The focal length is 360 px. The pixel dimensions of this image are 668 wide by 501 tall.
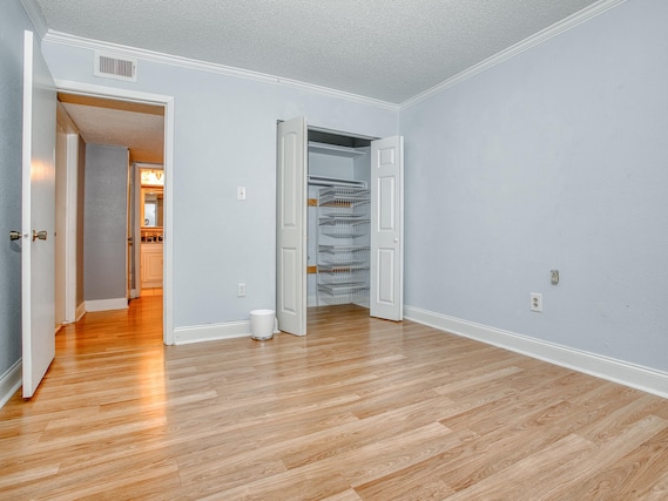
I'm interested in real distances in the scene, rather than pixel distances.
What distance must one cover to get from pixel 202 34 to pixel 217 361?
8.11ft

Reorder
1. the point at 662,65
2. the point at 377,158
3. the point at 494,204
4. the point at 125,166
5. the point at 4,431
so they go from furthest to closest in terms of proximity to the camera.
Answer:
the point at 125,166
the point at 377,158
the point at 494,204
the point at 662,65
the point at 4,431

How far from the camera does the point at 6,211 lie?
2.06 meters

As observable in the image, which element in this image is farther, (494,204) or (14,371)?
(494,204)

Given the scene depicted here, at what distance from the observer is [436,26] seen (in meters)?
2.61

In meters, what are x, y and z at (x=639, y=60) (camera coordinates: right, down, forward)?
(1.87, -1.16, 2.23)

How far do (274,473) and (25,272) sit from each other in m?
1.68

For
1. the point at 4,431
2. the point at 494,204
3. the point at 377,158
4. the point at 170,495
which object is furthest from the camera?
the point at 377,158

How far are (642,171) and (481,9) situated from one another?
57.2 inches

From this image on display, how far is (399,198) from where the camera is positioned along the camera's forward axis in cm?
392

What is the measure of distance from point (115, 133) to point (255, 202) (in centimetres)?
235

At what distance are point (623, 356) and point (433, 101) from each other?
2785 mm

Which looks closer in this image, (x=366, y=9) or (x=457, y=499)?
(x=457, y=499)

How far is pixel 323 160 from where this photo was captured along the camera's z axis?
17.2 feet

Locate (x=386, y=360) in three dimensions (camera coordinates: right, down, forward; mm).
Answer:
(391, 822, 2689)

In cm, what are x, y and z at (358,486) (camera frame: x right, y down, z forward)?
(9, 86, 131)

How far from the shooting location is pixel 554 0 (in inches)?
91.9

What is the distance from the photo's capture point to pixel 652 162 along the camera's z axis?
2.17 meters

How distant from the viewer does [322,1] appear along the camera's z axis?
7.68ft

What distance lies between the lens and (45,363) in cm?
229

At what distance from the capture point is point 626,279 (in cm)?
229

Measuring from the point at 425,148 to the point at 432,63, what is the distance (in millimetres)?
886

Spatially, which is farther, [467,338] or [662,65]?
[467,338]
